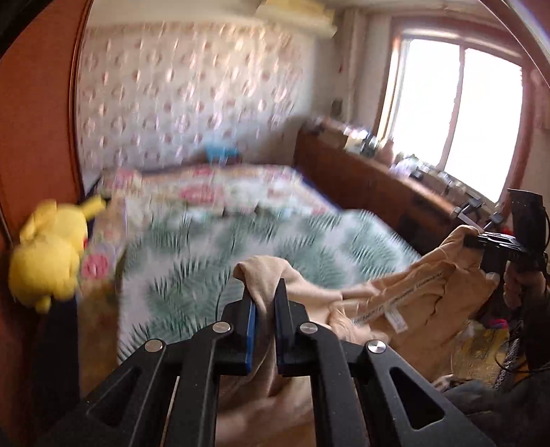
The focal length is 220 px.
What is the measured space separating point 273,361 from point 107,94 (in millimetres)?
2167

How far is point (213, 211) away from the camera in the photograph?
996mm

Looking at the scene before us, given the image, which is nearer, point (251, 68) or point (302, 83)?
point (251, 68)

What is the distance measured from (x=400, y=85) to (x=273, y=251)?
2111 mm

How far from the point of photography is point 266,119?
203.8cm

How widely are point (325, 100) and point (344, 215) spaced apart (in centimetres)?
215.1

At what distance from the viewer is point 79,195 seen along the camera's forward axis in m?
0.851

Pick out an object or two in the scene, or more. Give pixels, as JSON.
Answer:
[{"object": "garment", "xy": [407, 295]}, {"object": "white label", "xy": [394, 319]}]

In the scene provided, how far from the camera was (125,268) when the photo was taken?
31.3 cm

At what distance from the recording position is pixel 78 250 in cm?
45.3

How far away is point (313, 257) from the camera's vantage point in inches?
17.17

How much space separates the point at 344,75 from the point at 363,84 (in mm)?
224

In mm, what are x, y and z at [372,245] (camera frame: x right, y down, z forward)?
(247, 54, 517)

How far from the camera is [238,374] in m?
0.062

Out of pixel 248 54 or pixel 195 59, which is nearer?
pixel 195 59

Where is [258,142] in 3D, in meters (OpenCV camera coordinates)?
(-0.167, -0.824, 2.139)

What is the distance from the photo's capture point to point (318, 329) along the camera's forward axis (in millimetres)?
73

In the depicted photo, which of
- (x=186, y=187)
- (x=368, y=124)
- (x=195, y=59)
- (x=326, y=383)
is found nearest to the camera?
(x=326, y=383)
